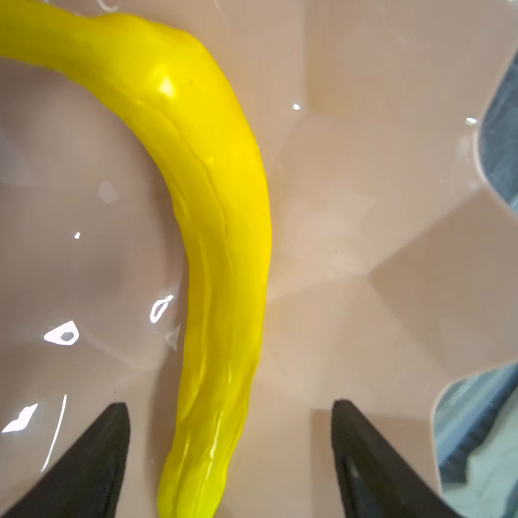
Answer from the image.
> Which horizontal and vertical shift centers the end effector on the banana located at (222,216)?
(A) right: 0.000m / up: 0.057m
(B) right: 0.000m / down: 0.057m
A
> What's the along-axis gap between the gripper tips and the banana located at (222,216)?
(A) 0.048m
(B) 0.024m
B
